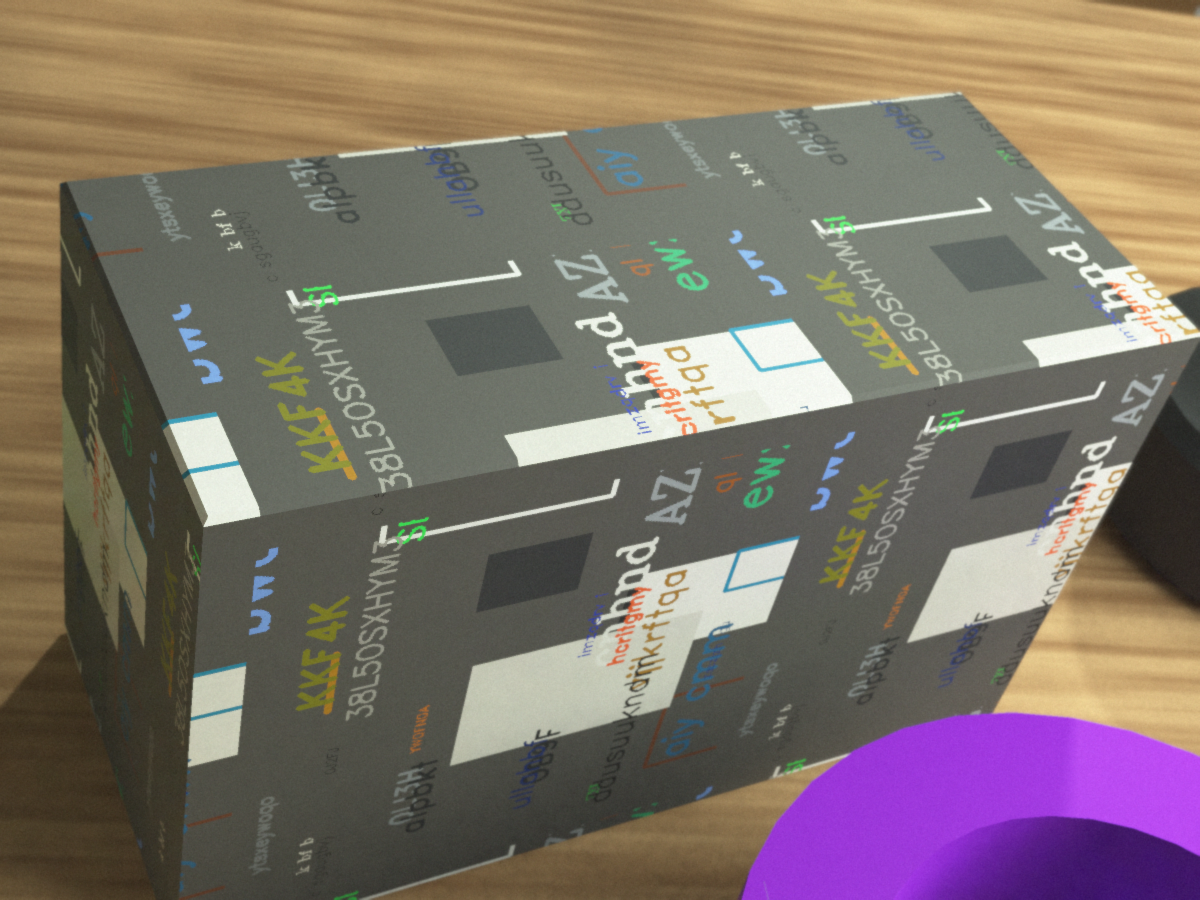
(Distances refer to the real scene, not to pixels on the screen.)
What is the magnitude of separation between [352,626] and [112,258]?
6.0cm

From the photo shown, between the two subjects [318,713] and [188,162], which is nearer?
[318,713]

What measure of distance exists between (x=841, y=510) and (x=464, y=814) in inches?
3.05

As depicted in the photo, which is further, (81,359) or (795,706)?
(795,706)

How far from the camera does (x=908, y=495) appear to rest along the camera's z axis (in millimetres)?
274

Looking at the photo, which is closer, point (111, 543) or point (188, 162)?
point (111, 543)

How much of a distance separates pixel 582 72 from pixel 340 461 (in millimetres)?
292

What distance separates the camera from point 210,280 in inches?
9.47

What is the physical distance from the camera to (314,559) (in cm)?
22.2

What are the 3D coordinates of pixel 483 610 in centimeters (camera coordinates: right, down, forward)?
(-1.6, 2.2, 24.6)

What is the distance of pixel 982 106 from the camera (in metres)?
0.52

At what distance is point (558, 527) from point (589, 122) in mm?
253

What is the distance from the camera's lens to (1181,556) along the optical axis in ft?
1.23

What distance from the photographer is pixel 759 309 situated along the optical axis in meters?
0.26

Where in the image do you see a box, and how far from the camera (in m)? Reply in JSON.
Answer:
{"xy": [570, 473], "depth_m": 0.233}

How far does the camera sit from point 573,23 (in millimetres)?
509

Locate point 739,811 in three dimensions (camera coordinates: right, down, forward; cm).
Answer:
(2.5, 6.5, 31.6)

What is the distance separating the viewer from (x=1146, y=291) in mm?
285
